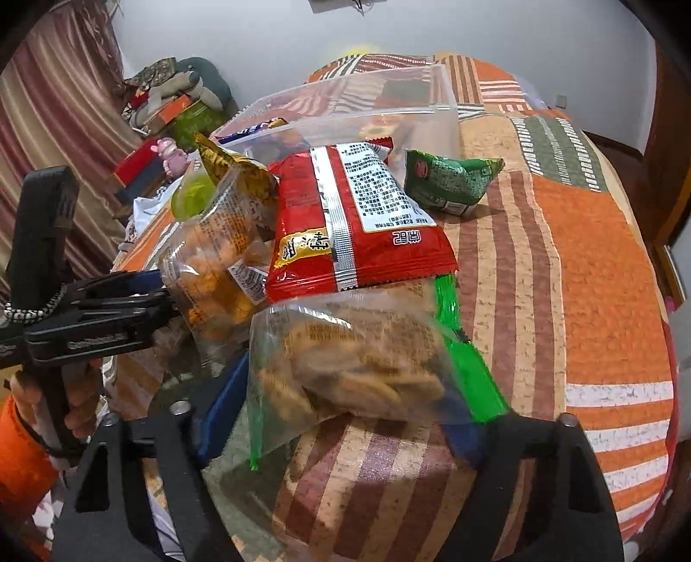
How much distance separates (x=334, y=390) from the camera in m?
0.082

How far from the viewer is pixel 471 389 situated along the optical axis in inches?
2.68

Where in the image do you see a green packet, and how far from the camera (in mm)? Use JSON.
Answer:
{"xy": [454, 182], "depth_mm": 150}

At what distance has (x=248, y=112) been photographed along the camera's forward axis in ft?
0.940

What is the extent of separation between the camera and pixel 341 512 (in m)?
0.081

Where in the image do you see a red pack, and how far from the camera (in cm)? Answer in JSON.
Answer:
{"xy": [346, 225], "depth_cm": 10.7}

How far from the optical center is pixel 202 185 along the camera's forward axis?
18.1cm

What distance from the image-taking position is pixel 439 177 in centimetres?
15.0

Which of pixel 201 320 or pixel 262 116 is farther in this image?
pixel 262 116

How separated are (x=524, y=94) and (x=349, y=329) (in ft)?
2.178

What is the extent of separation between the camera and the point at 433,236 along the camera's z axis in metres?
0.103

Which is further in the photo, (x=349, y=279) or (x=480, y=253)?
(x=480, y=253)

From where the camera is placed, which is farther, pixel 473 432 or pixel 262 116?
pixel 262 116

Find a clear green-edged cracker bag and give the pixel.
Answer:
(359, 363)

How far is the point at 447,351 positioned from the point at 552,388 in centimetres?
7.7

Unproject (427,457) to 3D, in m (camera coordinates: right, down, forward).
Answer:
(0.037, 0.069, 0.088)

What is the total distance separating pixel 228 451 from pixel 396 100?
1.208 ft

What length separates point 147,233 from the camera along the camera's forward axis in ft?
1.293

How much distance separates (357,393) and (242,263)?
79mm

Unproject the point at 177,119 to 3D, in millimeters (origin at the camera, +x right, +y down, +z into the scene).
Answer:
(-946, -988, 1134)
